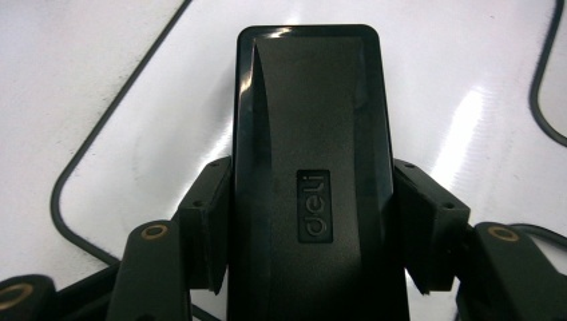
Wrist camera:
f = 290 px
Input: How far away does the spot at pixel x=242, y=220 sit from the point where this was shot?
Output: 7.3 centimeters
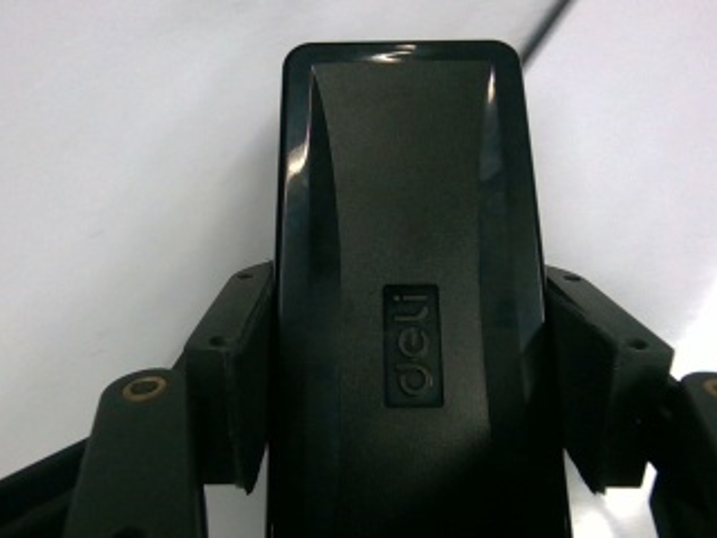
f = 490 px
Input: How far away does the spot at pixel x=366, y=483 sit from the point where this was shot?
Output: 6.9 centimeters
